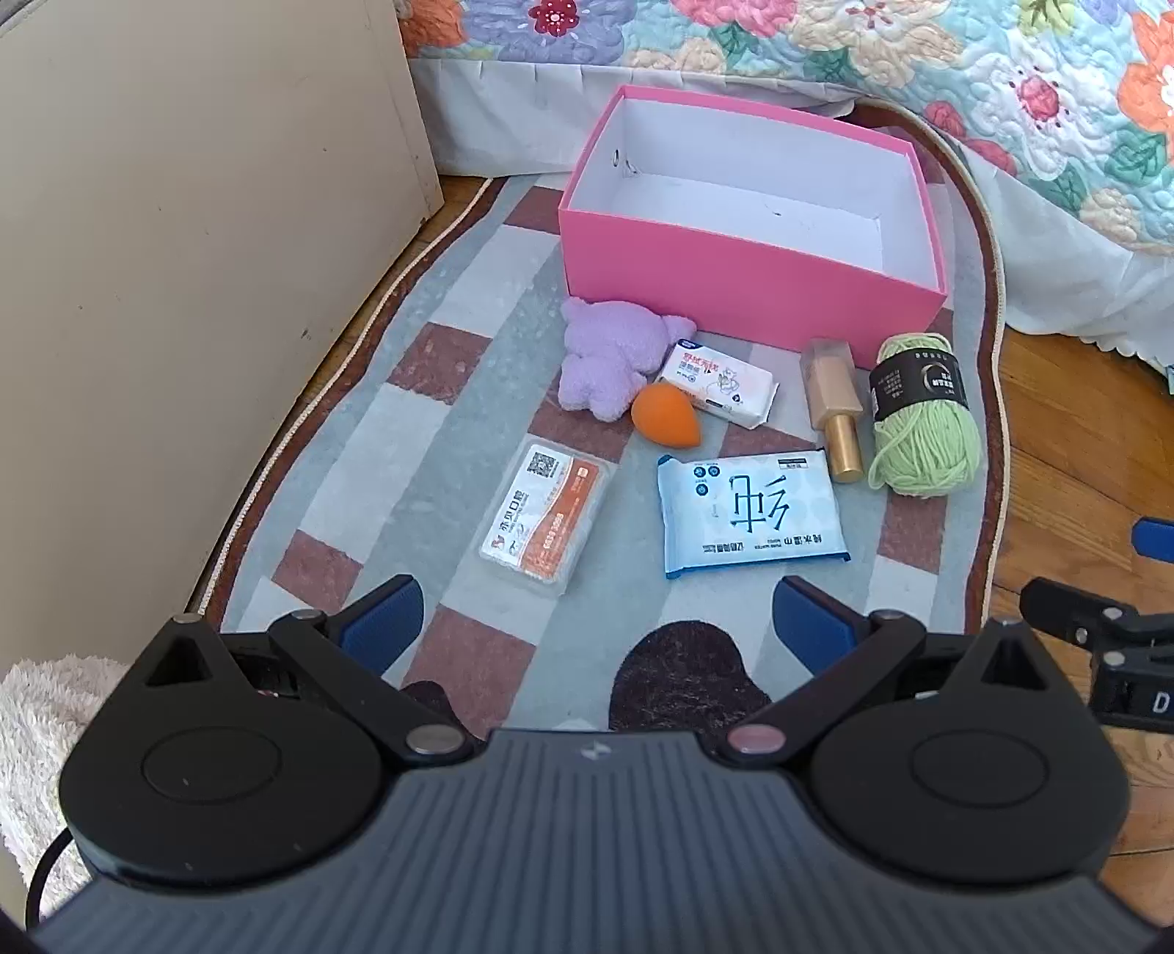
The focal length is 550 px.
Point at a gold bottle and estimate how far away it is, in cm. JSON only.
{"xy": [833, 404], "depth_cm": 36.8}
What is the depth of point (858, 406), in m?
0.36
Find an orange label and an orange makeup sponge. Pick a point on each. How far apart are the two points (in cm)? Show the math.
Orange label: pixel (563, 520), depth ≈ 33.5 cm
Orange makeup sponge: pixel (665, 417), depth ≈ 36.8 cm
Offset across the image ≈ 9.4 cm
Depth offset = 36.8 − 33.5 = 3.3 cm
Total distance = √(offset across the image² + depth offset²) = √(9.4² + 3.3²) = 10.0 cm
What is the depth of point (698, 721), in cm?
30.8
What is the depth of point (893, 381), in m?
0.35
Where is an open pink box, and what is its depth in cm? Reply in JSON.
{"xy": [734, 272], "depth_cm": 36.2}
